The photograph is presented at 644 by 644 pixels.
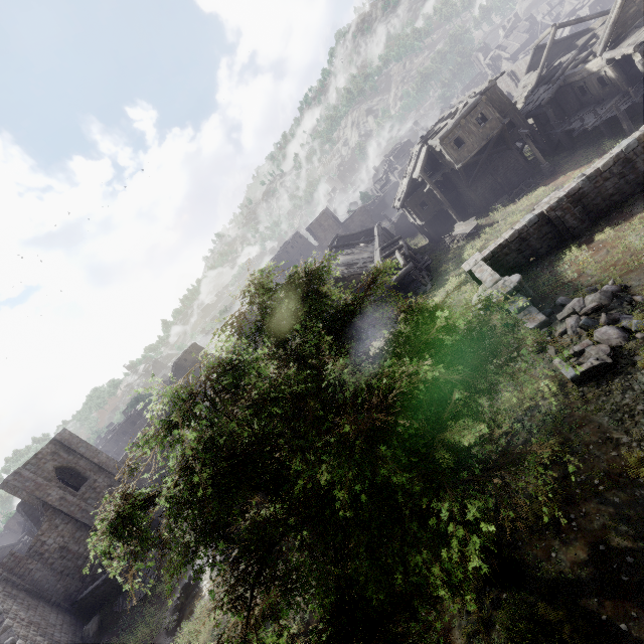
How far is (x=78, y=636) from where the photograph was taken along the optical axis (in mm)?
20766

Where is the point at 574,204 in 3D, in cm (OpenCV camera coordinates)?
(1356, -631, 1733)

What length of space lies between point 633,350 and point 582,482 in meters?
5.03

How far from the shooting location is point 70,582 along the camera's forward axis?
24094 mm

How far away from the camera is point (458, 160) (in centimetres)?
2891

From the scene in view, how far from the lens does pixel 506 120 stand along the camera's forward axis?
1062 inches

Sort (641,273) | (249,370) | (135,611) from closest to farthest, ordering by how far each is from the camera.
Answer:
(249,370) → (641,273) → (135,611)

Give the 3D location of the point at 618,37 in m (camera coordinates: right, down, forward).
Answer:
(21.04, -20.18, 22.86)

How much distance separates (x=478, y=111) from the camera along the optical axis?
27.4m

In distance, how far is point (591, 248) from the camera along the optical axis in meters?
16.2

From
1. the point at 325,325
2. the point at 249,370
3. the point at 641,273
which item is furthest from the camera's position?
the point at 641,273

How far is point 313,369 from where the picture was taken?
5863 mm

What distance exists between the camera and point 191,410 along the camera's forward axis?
12.4 feet

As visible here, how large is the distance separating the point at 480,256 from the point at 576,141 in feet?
66.0

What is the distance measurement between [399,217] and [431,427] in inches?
1856

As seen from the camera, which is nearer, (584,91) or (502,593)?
(502,593)

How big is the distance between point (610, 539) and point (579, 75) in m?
33.9

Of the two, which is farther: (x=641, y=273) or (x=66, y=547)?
(x=66, y=547)

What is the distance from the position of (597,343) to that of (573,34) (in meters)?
40.7

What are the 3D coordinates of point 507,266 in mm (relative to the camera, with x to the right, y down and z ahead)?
(11171, -3360, 19375)

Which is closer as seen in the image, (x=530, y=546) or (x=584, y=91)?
(x=530, y=546)

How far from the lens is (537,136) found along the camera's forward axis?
2981 cm

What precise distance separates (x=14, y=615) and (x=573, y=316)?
1321 inches
